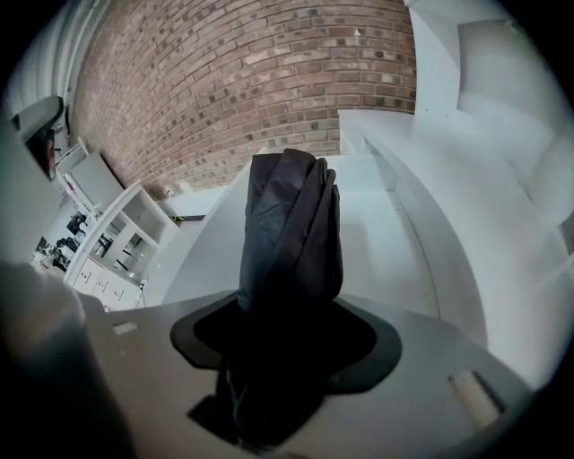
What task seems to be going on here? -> Picking up or moving a dark folded fabric item
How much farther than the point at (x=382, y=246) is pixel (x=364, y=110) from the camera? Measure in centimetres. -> 21.7
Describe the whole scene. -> A bundle of black folded fabric, possibly a closed umbrella, stands upright in the middle of the view, with dark gripper parts around its lower end. Behind it are smooth white surfaces and a reddish-brown brick wall. On the left there is a white unit with drawers and a cluttered area with small dark items.
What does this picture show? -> A wide-angle wrist or gripper camera view shows a dark, folded fabric item held upright in front of white furniture and a brick wall.
